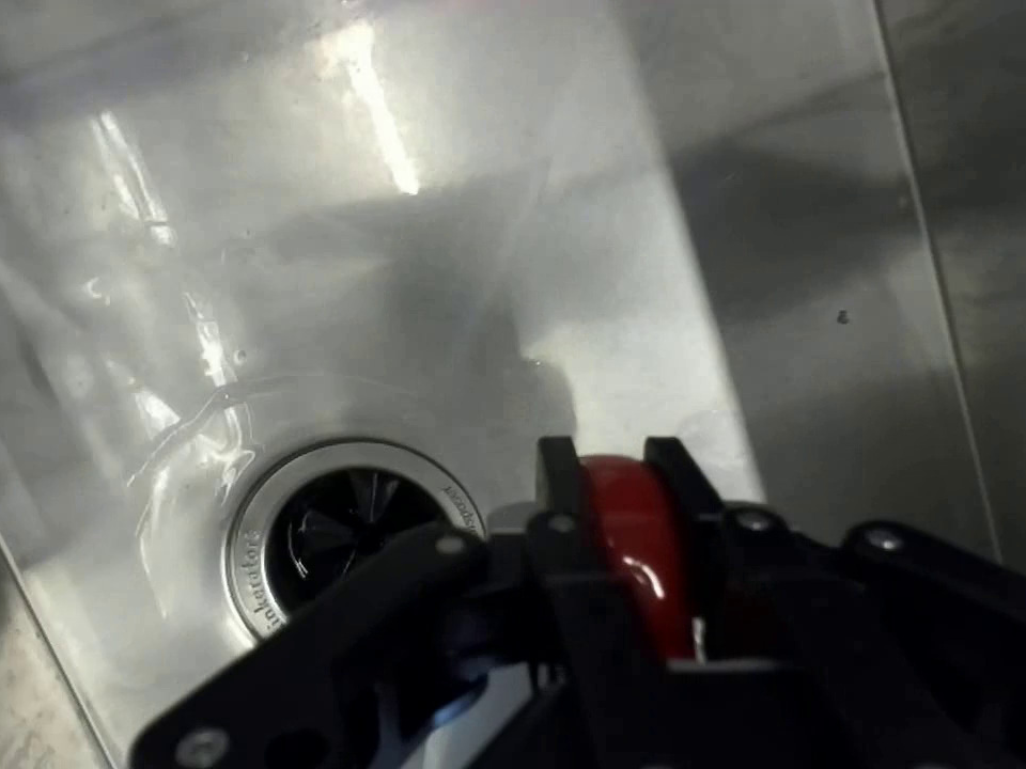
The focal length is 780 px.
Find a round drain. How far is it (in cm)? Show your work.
Position in the image: (357, 489)
Endpoints: (226, 571), (442, 470)
Size in the image = sqrt((442 - 226)^2 + (571 - 470)^2) = 238 px
Real size ≈ 10.9 cm
Distance from the camera = focal length * real size / size in the image = 780 * 10.9 / 238 = 35.7 cm
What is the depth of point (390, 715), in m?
0.103
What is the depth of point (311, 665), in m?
0.094
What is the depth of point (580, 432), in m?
0.348
